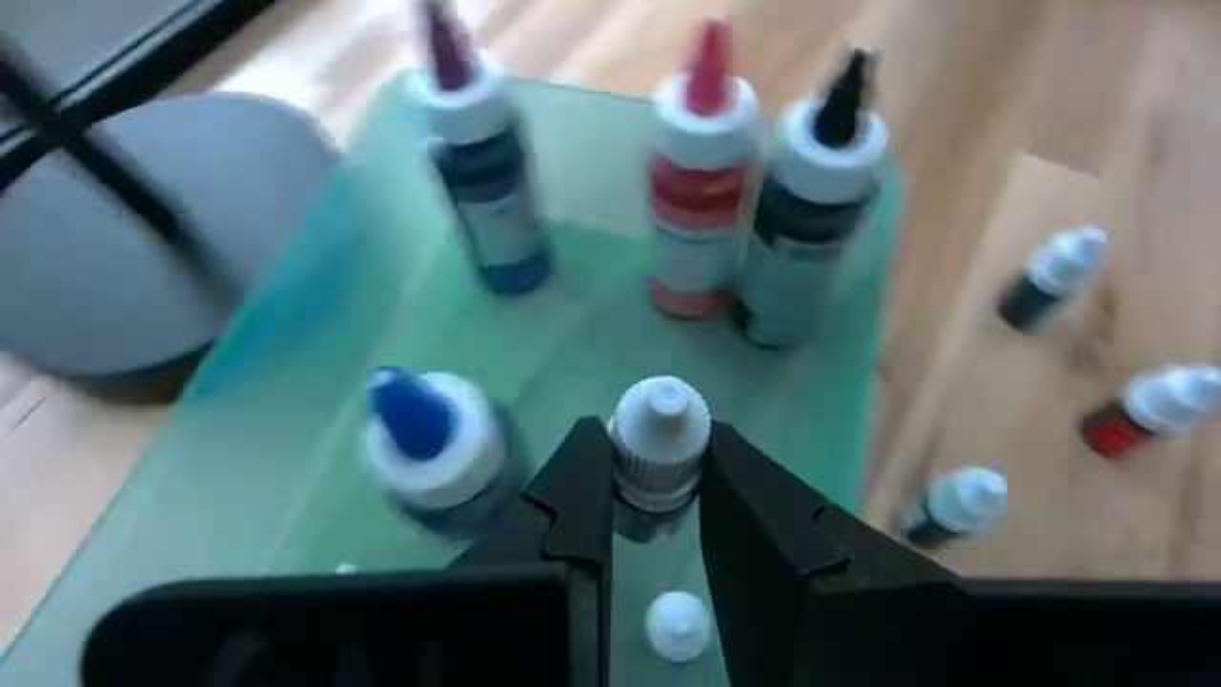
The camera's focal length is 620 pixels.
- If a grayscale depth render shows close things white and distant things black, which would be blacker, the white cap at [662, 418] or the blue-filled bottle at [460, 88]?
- The blue-filled bottle.
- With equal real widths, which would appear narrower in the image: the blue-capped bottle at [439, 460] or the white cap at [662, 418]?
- The blue-capped bottle.
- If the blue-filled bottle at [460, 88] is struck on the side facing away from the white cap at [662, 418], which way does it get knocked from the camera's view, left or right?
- Right.
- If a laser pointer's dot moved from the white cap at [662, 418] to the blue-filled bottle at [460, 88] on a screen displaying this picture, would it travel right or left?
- Left.
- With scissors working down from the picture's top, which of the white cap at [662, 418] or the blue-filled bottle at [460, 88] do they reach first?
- The blue-filled bottle.
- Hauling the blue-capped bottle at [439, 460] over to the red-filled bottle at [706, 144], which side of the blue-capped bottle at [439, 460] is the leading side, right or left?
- Right.
